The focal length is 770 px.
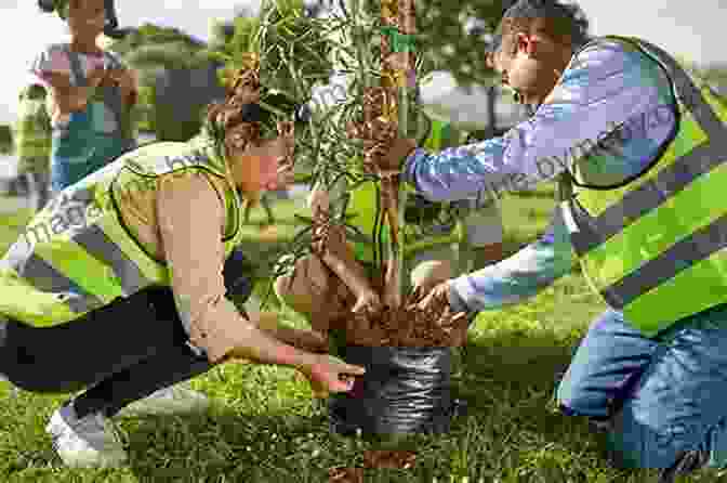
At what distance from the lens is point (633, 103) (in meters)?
1.78

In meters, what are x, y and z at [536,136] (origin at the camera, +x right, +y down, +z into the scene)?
(0.40, -0.24, 1.79)

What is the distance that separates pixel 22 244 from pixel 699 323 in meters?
1.73

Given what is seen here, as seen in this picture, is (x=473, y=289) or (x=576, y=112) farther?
(x=473, y=289)

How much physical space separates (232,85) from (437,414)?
1039 mm

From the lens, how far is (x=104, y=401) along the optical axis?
2.09 metres

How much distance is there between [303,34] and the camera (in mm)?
1884

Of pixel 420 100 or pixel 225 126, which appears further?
pixel 420 100

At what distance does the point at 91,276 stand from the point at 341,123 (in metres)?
0.71

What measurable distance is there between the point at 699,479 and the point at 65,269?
1.66 meters

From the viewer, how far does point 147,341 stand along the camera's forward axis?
1963mm

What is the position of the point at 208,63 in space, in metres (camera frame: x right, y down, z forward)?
(-2.59, -2.97, 12.88)

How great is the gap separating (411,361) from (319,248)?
390 millimetres

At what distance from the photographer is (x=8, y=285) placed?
1.90 metres

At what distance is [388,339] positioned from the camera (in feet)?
6.64

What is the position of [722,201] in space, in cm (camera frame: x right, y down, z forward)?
(87, -10, 188)

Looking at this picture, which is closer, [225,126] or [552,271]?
[225,126]

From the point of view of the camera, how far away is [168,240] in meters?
1.77

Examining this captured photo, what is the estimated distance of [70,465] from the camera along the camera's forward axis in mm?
1994

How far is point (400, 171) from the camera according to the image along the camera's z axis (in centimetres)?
195

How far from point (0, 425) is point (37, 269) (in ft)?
2.25
